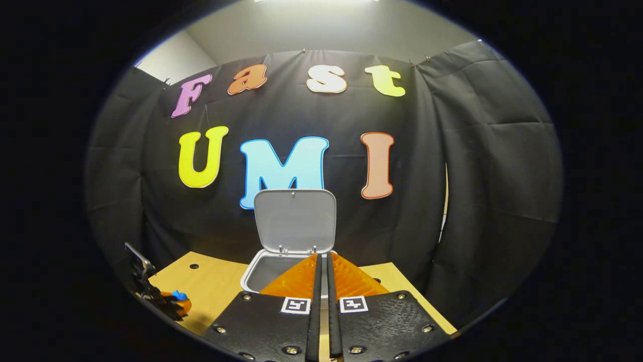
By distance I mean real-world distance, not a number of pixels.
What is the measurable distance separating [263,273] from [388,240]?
1.855ft

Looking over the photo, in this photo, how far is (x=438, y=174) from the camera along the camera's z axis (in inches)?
22.37

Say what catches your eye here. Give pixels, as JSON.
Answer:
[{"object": "blue paper", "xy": [178, 295]}]

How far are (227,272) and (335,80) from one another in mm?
1136

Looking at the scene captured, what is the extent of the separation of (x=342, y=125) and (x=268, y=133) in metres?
0.29

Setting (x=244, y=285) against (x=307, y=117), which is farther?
(x=307, y=117)

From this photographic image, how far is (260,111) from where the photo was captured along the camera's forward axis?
567 mm

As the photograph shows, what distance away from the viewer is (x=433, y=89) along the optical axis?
529 millimetres

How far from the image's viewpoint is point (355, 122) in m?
0.59

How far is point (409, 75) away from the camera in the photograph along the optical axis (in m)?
0.60

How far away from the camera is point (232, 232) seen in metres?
0.60

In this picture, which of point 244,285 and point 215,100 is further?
point 215,100

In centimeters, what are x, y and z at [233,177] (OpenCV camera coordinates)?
(-35.8, -3.6, 57.2)

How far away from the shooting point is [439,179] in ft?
1.86

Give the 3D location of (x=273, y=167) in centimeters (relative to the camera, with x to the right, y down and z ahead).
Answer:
(-17.9, -7.6, 55.9)

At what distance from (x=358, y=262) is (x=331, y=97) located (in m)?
0.85

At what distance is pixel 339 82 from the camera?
596 mm
